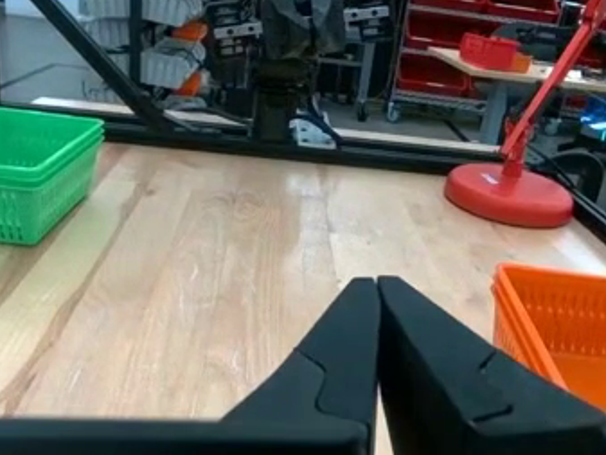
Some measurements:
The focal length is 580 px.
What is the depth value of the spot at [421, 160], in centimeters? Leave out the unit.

75.5

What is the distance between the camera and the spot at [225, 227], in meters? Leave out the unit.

0.539

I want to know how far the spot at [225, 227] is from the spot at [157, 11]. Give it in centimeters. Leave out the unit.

247.8

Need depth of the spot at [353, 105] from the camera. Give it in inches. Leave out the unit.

180.1

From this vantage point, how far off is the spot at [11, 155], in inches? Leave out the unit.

22.3

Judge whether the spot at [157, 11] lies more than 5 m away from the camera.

No.

